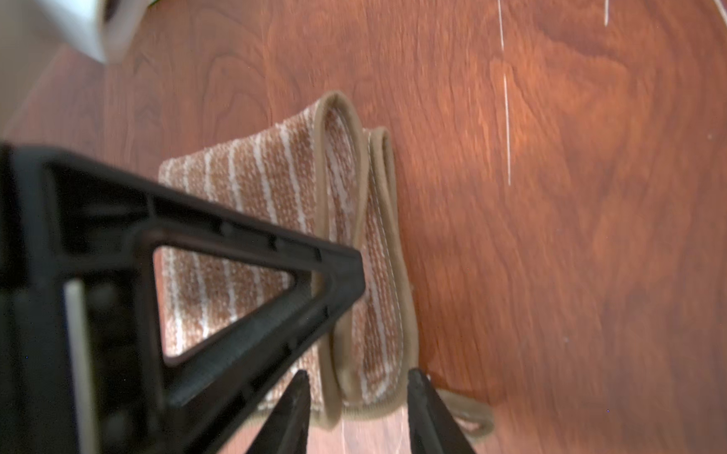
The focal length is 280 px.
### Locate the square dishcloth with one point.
<257, 176>

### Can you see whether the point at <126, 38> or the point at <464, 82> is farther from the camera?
The point at <464, 82>

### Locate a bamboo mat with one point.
Not in the image

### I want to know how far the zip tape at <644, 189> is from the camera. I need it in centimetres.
Not in the image

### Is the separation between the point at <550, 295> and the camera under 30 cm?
Yes

